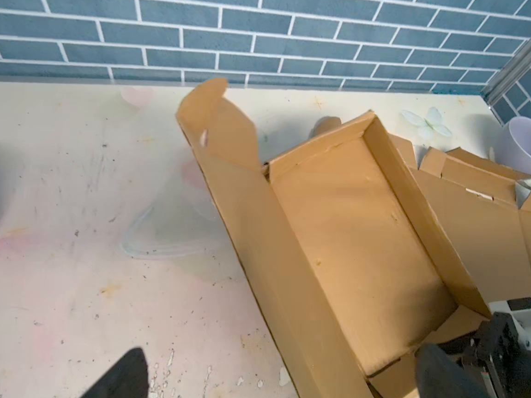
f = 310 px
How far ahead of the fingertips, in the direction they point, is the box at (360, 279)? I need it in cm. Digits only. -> 22.5
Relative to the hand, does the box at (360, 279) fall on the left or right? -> right
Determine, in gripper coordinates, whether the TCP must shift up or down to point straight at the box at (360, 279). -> down
